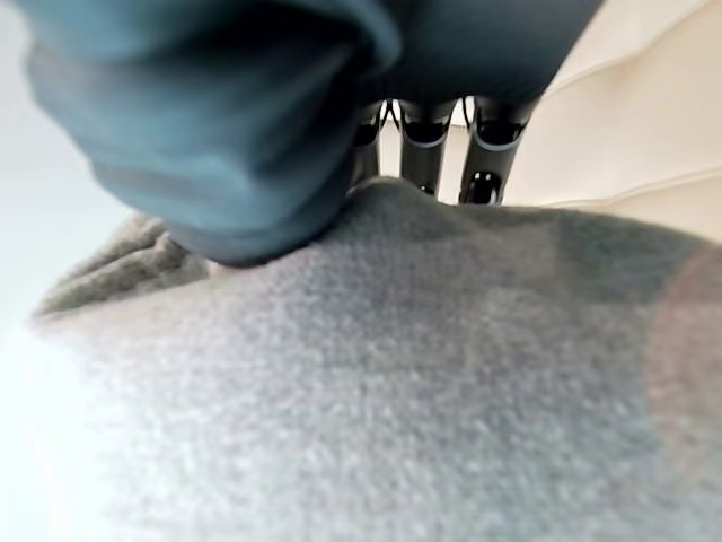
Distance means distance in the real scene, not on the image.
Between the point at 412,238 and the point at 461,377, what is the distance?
1.15 inches

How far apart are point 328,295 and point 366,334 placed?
11mm

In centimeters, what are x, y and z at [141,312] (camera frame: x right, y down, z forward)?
(-4.0, 0.4, 7.1)

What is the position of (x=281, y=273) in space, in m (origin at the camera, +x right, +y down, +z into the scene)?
(-0.012, -0.003, 0.071)

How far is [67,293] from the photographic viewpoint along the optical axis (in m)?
0.075

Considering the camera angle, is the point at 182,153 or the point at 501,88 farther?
the point at 501,88

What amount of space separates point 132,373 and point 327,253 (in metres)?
0.043

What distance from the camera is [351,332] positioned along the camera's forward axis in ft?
0.216

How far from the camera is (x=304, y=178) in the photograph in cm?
6.2

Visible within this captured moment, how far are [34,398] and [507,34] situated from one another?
0.374 feet

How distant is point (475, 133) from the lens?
0.362ft

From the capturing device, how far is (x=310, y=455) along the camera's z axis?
0.191 ft

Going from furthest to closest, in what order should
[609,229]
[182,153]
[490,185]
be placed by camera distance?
1. [490,185]
2. [609,229]
3. [182,153]

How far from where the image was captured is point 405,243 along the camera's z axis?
74 mm

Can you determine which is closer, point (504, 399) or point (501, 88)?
point (504, 399)

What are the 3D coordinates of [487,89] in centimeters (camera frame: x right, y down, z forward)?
(3.3, -4.6, 8.1)

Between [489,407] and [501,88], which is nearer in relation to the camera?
[489,407]

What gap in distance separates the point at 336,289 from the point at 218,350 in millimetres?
25

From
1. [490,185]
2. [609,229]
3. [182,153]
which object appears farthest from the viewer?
[490,185]

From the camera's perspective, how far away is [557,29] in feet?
0.207

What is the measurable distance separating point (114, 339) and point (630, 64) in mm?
597

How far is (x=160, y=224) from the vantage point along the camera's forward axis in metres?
0.082

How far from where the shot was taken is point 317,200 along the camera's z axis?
0.068 m
